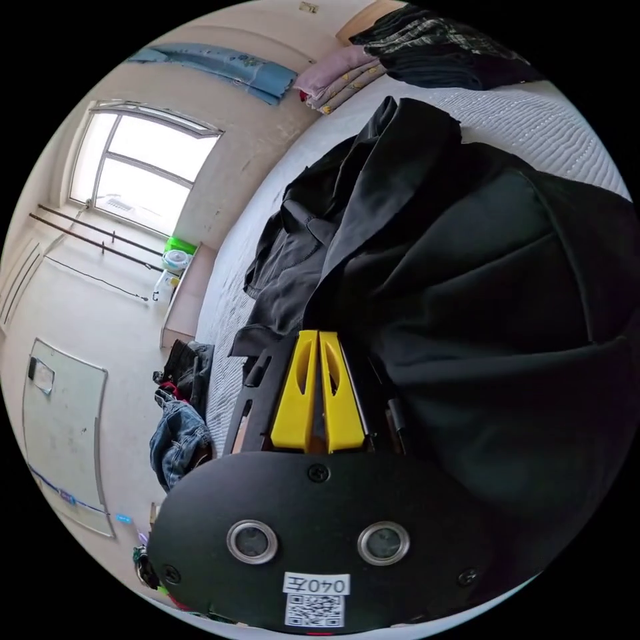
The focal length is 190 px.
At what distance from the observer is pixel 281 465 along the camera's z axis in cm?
4.6

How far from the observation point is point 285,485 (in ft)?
0.135

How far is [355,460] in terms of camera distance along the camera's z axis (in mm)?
49

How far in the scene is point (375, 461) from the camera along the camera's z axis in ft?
0.158

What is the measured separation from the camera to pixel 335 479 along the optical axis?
4.3cm

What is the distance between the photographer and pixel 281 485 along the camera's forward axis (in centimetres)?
4.1

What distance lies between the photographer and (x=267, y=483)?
41mm
